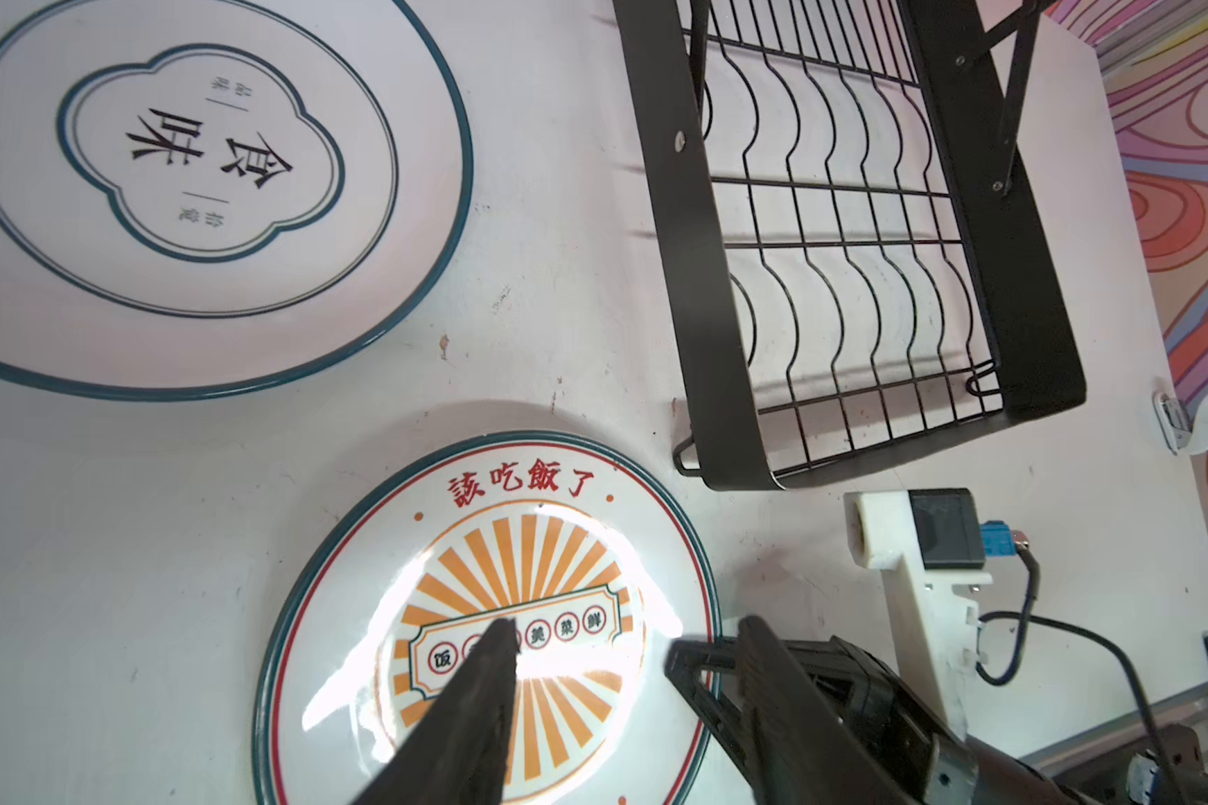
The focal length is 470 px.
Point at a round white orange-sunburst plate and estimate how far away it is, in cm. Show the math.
Position in the image: (523, 526)
Opposite edges: (279, 619), (718, 617)
Size in pixels = √((718 − 279)² + (619 − 617)²) = 439 px
Actual size ≈ 18.1 cm
Depth = focal length × actual size ÷ size in pixels = 470 × 18.1 ÷ 439 = 19.4 cm
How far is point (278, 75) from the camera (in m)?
0.205
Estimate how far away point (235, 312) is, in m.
0.184
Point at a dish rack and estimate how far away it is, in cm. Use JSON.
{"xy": [874, 327], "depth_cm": 31.4}
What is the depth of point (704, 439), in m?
0.222
